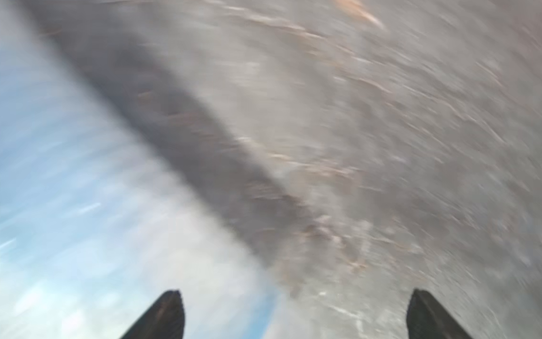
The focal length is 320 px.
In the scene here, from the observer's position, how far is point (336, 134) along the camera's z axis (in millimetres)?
190

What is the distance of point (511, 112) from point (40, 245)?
0.967 feet

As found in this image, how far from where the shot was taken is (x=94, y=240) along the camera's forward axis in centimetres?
20.7

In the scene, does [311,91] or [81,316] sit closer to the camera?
[311,91]

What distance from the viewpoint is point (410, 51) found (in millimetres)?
181

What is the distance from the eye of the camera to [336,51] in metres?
0.184

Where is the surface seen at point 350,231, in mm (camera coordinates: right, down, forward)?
(49, 34, 197)

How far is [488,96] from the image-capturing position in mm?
181

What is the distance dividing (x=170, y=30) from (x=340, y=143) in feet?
0.395

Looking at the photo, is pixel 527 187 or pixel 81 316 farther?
pixel 81 316

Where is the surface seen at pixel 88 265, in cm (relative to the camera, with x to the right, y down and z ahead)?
(-11.0, 5.2, 20.9)

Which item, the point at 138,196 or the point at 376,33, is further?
the point at 138,196

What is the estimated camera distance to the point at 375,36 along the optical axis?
18.1 cm

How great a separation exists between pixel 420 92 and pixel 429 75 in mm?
11

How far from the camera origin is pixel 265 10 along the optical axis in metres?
0.183

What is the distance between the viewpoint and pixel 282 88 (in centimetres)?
18.8

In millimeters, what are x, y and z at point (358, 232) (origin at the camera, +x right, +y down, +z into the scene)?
(54, 34, 197)

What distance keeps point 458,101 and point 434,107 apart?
0.014m

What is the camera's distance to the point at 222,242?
0.202 metres

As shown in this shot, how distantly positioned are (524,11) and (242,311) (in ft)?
0.785

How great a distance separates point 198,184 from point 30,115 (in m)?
0.108
